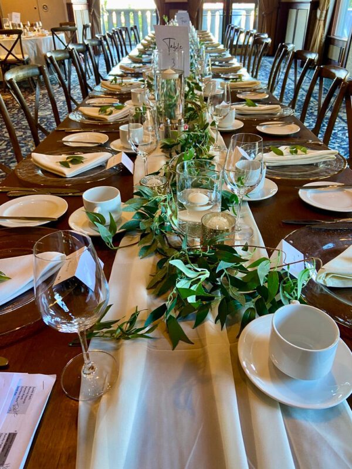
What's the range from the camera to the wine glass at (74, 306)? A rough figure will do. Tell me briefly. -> Estimated at 70 cm.
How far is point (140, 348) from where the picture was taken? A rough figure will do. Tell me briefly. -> 73 cm from the camera.
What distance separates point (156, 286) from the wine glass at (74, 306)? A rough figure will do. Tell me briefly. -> They're about 16 cm apart.
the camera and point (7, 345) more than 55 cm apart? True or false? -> true
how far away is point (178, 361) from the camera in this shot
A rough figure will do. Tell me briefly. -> 73 cm or so.
